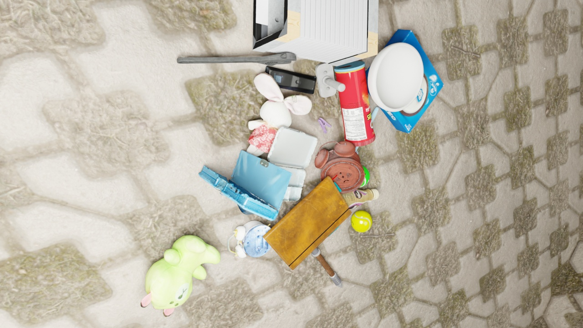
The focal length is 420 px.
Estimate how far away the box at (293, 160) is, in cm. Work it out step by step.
Opposite edges: (305, 132), (283, 200)
True size ≈ 17.7 cm
Apparent size = sqrt((305 - 283)^2 + (200 - 132)^2) = 71 px
Depth = focal length * true size / apparent size = 420 * 17.7 / 71 = 104.7 cm
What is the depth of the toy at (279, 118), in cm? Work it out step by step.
Opposite edges: (261, 72), (261, 155)
True size ≈ 19.9 cm
Apparent size = 155 - 72 = 83 px
Depth = focal length * true size / apparent size = 420 * 19.9 / 83 = 100.7 cm
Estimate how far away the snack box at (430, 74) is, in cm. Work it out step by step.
Opposite edges: (411, 30), (407, 133)
True size ≈ 30.1 cm
Apparent size = sqrt((411 - 407)^2 + (133 - 30)^2) = 103 px
Depth = focal length * true size / apparent size = 420 * 30.1 / 103 = 122.7 cm
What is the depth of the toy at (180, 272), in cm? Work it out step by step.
Opposite edges: (201, 238), (142, 307)
True size ≈ 21.0 cm
Apparent size = sqrt((201 - 142)^2 + (307 - 238)^2) = 91 px
Depth = focal length * true size / apparent size = 420 * 21.0 / 91 = 96.9 cm
